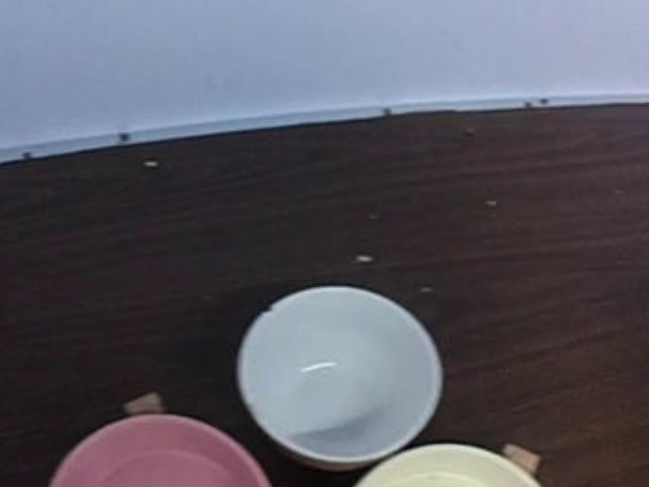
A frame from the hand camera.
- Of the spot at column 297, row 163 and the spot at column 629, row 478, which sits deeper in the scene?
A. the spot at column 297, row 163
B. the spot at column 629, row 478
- A. the spot at column 297, row 163
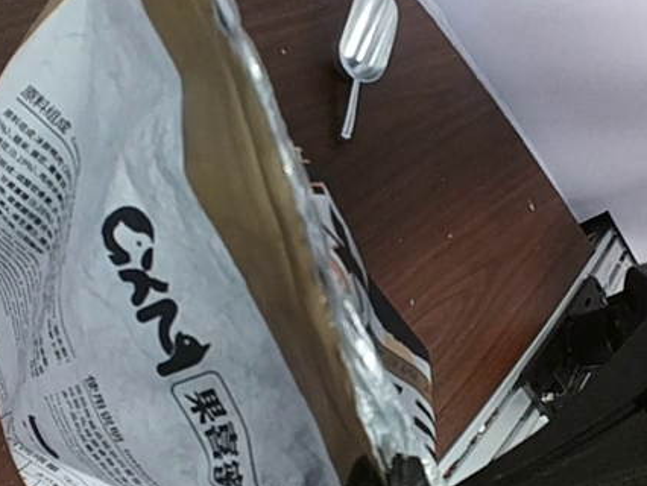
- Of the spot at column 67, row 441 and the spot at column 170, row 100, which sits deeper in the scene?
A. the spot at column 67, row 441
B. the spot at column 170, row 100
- A. the spot at column 67, row 441
